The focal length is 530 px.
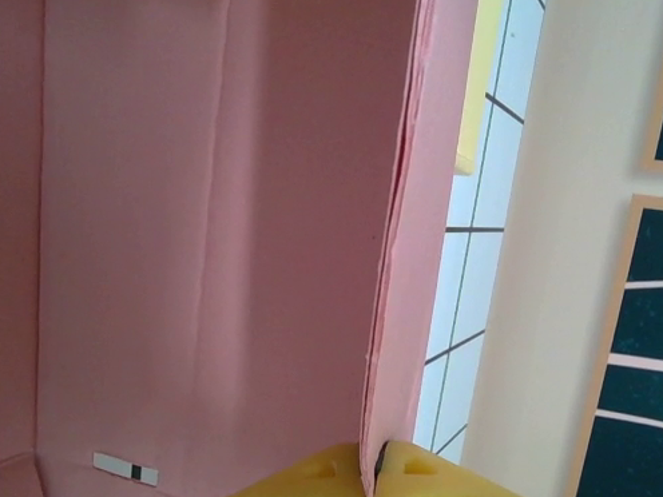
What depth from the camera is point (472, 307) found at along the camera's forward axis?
0.461m

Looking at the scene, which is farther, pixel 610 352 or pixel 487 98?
pixel 610 352

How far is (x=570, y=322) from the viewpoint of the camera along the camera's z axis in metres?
0.502

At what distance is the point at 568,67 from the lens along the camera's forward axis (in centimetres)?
49.7

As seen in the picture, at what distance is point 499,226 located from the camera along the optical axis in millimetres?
481

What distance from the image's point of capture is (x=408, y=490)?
0.228 ft

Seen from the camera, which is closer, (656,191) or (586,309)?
(656,191)

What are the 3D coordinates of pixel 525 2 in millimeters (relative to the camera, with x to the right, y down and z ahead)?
(155, -196, 424)

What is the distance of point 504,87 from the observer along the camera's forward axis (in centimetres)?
42.0

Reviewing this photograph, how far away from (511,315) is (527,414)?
10.5cm

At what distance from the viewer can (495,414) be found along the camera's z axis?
0.539 metres

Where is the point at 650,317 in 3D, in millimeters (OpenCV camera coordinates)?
(293, 63, 466)

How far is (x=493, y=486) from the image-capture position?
0.229 feet

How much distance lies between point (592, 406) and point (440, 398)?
0.177 meters

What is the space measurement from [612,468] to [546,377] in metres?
0.105

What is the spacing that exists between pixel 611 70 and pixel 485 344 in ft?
0.922

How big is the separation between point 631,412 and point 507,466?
0.139 metres

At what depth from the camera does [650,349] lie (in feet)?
1.529

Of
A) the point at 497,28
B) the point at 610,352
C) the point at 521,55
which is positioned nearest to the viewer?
the point at 497,28

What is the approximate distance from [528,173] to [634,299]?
0.506ft

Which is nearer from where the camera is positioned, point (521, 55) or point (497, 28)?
point (497, 28)

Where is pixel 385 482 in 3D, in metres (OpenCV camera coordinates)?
(0.008, 0.033, 0.072)

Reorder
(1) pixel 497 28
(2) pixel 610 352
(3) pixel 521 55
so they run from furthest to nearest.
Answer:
(2) pixel 610 352 > (3) pixel 521 55 > (1) pixel 497 28
